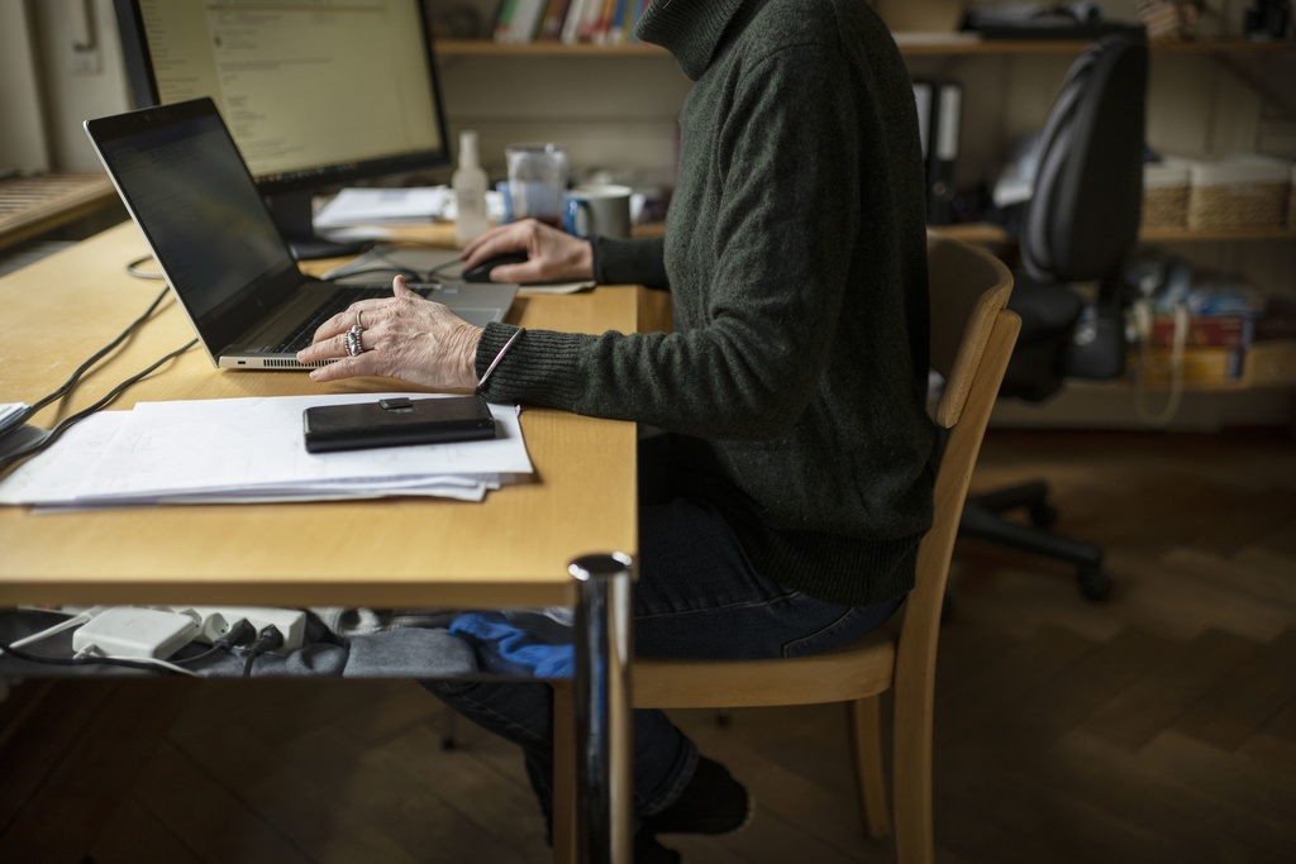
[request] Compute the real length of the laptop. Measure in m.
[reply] It's 0.40 m long.
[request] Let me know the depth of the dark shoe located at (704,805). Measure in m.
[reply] It's 1.42 m away.
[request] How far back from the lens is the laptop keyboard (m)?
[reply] Estimated at 1.44 m.
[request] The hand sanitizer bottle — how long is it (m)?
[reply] I'd put the hand sanitizer bottle at 0.13 m.
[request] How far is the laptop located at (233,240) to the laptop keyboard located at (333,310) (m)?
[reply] They're about 0.11 m apart.
